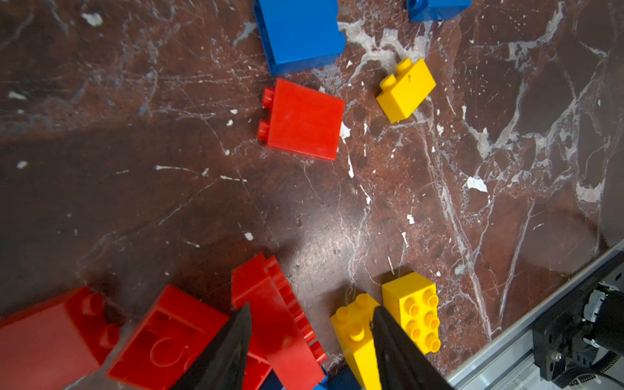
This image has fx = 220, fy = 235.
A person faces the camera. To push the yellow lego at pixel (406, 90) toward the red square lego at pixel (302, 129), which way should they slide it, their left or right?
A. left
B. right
B

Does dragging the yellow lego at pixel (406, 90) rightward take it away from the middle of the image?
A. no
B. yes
B

